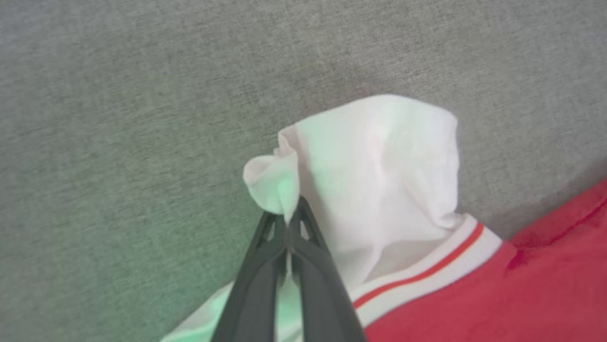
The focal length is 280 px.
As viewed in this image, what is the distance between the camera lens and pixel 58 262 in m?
0.123

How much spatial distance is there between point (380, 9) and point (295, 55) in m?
0.050

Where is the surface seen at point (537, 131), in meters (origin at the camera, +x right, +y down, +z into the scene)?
(0.127, -0.022, 0.152)

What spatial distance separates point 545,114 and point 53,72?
249 mm

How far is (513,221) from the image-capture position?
0.504 ft

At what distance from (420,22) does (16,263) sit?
0.741 feet

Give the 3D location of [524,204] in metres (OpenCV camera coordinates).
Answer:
(0.119, 0.018, 0.153)

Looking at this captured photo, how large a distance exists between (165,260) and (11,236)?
7.2 centimetres

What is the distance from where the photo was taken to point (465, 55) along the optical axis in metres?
0.144

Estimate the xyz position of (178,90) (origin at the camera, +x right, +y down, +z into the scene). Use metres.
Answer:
(-0.057, -0.037, 0.125)

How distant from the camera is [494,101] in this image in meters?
0.147

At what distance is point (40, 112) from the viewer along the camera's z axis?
0.388 feet

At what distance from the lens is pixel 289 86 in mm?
131

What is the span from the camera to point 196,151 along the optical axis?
0.418 feet

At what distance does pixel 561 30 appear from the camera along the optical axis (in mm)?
152

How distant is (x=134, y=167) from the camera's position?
0.124 metres

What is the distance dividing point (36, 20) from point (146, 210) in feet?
0.338

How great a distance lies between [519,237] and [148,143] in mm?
196
